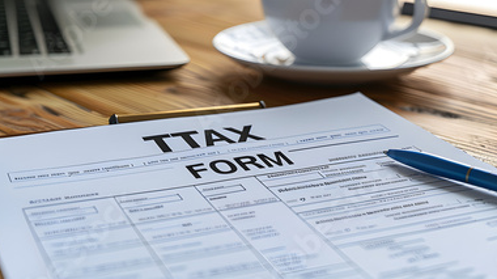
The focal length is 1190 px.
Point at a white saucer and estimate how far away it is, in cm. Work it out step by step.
Pixel: (369, 66)
Edge pixels: (215, 47), (445, 58)
Size in the image = sqrt((445 - 215)**2 + (58 - 47)**2) = 230 px
Real size ~ 15.6 cm
Distance = focal length * real size / size in the image = 1190 * 15.6 / 230 = 80.7 cm
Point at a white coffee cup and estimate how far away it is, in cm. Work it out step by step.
Pixel: (336, 12)
Edge pixels: (264, 9), (427, 15)
Size in the image = sqrt((427 - 264)**2 + (15 - 9)**2) = 163 px
Real size ~ 10.4 cm
Distance = focal length * real size / size in the image = 1190 * 10.4 / 163 = 75.9 cm
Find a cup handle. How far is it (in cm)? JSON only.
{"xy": [416, 13], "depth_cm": 78.8}
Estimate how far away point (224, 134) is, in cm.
66.4
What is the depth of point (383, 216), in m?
0.574
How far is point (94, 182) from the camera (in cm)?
60.0
